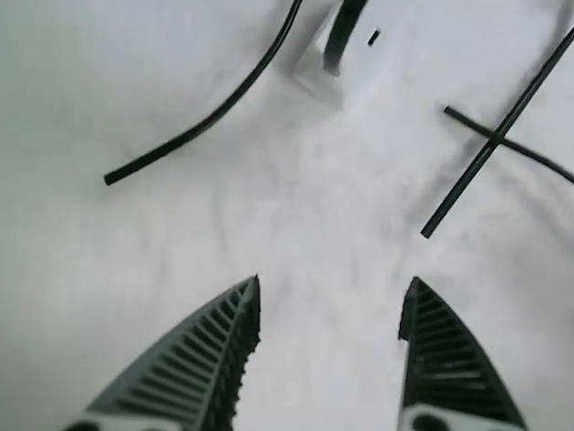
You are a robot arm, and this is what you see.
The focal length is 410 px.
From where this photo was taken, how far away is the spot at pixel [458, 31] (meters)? Approx. 0.20 meters.
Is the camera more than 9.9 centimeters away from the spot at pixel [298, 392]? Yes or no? Yes.
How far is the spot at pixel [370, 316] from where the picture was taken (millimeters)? Approx. 212 millimeters.
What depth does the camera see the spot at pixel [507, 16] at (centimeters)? Approx. 20 centimeters.
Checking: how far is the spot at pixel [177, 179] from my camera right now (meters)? Approx. 0.20 meters.
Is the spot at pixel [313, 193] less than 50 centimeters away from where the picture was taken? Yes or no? Yes.
